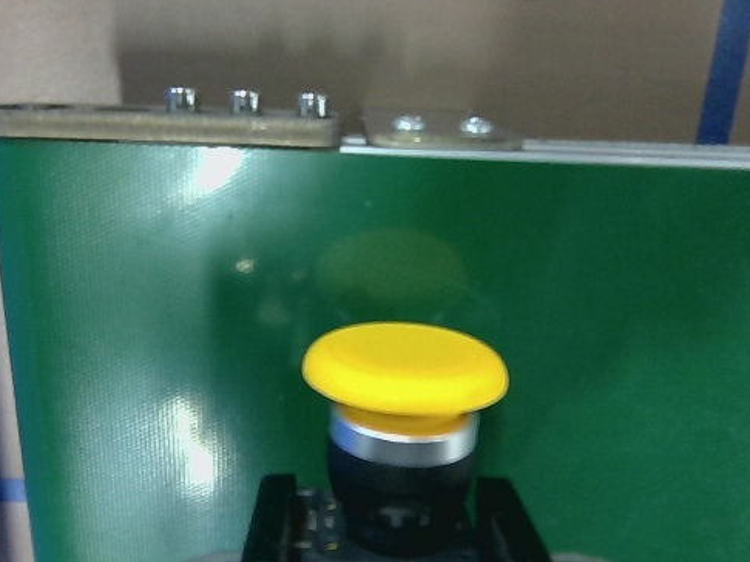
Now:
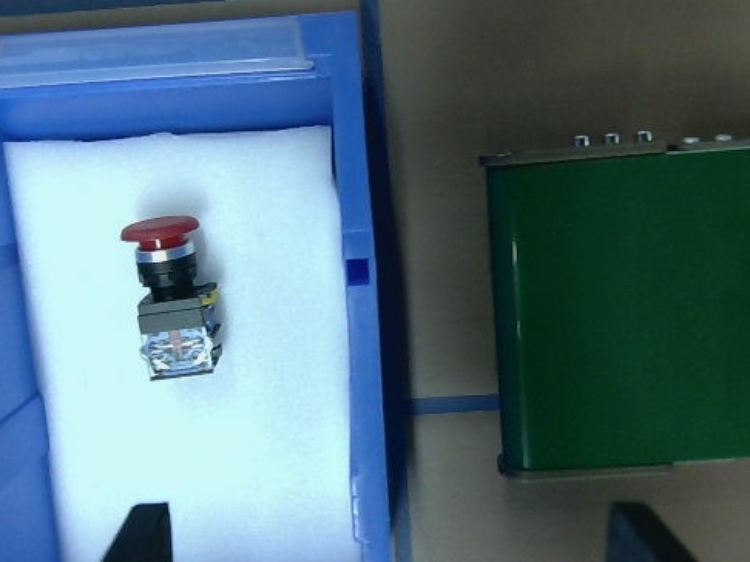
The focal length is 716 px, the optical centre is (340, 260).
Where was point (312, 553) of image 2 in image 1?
out of view
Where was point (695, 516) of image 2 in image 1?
out of view
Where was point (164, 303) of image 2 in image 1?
out of view
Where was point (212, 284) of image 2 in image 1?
out of view
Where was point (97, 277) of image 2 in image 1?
out of view
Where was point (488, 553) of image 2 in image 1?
out of view
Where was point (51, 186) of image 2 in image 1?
out of view
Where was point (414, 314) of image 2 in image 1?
out of view
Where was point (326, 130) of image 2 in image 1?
out of view
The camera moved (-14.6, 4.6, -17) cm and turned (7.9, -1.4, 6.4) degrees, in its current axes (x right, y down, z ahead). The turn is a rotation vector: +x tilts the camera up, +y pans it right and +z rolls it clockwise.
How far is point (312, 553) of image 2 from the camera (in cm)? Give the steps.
Match in image 1: out of view, so can't triangulate
Depth by eye ≈ 39.9 cm
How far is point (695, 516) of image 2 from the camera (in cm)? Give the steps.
Match in image 1: out of view, so can't triangulate
Depth by eye ≈ 42.7 cm
